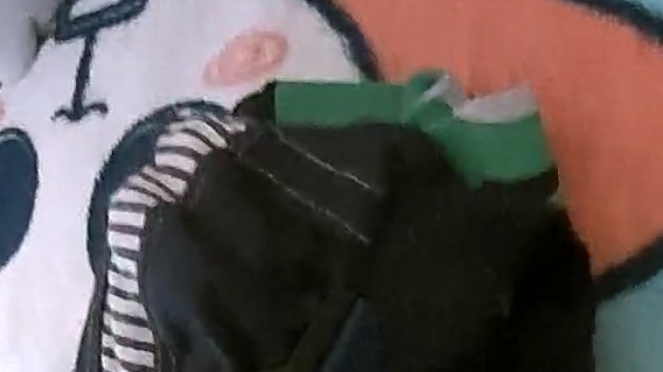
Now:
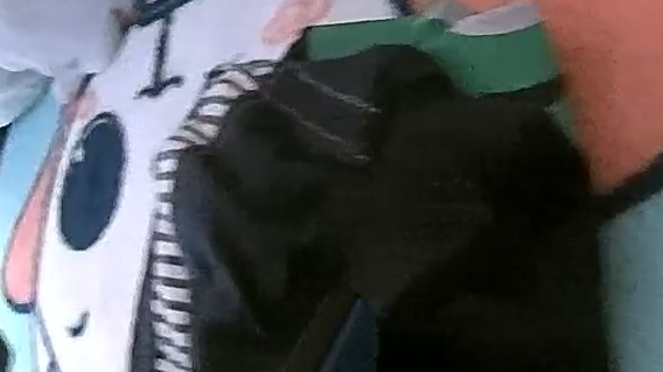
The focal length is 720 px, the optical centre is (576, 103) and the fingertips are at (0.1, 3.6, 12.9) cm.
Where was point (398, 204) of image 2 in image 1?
[396, 281]
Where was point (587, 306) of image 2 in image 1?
out of view
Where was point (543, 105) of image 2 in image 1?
[544, 197]
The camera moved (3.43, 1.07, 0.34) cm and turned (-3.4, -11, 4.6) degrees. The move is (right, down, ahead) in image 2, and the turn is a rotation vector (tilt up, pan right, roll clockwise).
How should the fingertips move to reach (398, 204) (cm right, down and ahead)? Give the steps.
Same point in image 1: (396, 281)
Lens distortion: small
Without the rotation = (396, 281) rotated by (3.4, 11, -4.6) degrees = (552, 240)
Shift in x = 552 - 398 = 154 px
Pixels from centre = 552 - 576 = -24 px
Depth = (focal length * move right - pixels from centre * move ahead) / shift = (720 * 3.43 - (-24) * 0.34) / 154 = (2469.6 - (-8.16)) / 154 = 2477.76 / 154 = 16.1 cm
Right of the camera = (x - centre x) * depth / focal length = (398 - 576) * 16.1 / 720 = -4.0 cm
Down from the camera = (y - centre y) * depth / focal length = (204 - 103) * 16.1 / 720 = 2.3 cm
From the fingertips = (right, down, depth) - fingertips = (-4.0, 2.3, 16.1) - (0.1, 3.6, 12.9) = (-4.1, -1.3, 3.2) cm
Between the fingers? no
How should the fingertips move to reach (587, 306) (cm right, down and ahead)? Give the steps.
Same point in image 1: out of view, so can't triangulate
Depth ≈ 15.5 cm
Right of the camera = (x - centre x) * depth / focal length = (587 - 576) * 15.5 / 720 = 0.2 cm
Down from the camera = (y - centre y) * depth / focal length = (306 - 103) * 15.5 / 720 = 4.4 cm
From the fingertips = (right, down, depth) - fingertips = (0.2, 4.4, 15.5) - (0.1, 3.6, 12.9) = (0.1, 0.8, 2.6) cm
Between the fingers? no
